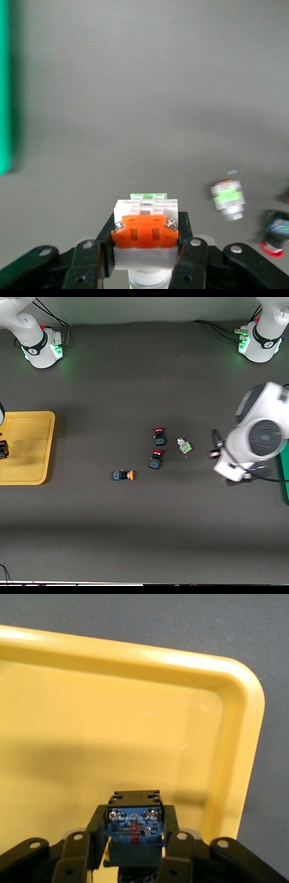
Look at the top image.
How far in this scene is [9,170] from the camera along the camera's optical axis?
46.5 centimetres

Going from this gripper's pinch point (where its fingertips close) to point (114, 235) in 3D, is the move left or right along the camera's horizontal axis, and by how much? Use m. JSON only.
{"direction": "left", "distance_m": 0.021}

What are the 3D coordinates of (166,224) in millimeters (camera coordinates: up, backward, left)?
(-43, -124, -12)

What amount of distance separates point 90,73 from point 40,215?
12.34 inches

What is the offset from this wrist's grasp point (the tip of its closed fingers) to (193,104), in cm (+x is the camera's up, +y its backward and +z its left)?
(12.6, -18.7, -7.0)

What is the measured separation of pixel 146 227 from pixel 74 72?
1.016 ft

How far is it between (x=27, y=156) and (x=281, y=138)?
43.7 cm

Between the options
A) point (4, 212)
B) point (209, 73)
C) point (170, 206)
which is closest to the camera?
point (170, 206)

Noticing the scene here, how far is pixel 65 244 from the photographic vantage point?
511 millimetres

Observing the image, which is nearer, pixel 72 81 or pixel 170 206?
pixel 170 206

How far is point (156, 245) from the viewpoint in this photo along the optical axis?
0.411 ft

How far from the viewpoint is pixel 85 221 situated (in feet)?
1.563

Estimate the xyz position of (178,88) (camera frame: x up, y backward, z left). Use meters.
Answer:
(0.083, -0.346, -0.052)

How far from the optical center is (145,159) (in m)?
0.400

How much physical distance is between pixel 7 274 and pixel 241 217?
39.0cm

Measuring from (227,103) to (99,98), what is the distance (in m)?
0.199

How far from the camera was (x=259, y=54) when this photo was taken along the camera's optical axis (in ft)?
1.009

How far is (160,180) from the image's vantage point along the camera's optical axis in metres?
0.409

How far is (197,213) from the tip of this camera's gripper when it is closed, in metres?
0.279

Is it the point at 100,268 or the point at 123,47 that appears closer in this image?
the point at 100,268

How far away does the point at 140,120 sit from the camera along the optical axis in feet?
1.235

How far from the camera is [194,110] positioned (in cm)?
35.3

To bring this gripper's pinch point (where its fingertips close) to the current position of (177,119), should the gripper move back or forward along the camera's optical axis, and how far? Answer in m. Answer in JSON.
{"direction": "forward", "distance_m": 0.200}

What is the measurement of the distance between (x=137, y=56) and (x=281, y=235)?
0.370 m

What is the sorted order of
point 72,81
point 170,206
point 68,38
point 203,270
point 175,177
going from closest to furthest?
1. point 203,270
2. point 170,206
3. point 68,38
4. point 72,81
5. point 175,177

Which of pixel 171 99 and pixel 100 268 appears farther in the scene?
pixel 171 99

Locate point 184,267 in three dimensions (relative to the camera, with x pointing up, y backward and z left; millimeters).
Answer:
(-49, -90, -16)
